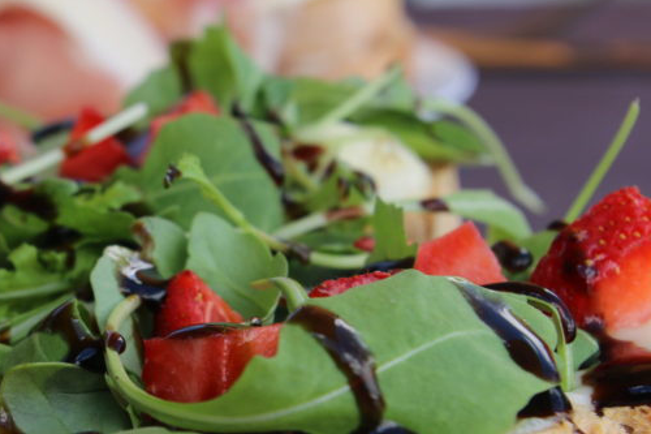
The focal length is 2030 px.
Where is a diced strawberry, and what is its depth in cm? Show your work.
Position in the image: (609, 261)
Edges: (576, 317), (647, 197)
Span in the image = sqrt((647 - 576)^2 + (317 - 197)^2) = 139 px
True span ≈ 2.4 cm
Distance from the camera = focal length * true span / span in the image = 2030 * 2.4 / 139 = 35.1 cm
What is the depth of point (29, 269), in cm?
38.1
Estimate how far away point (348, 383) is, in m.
0.30
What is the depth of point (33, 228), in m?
0.39
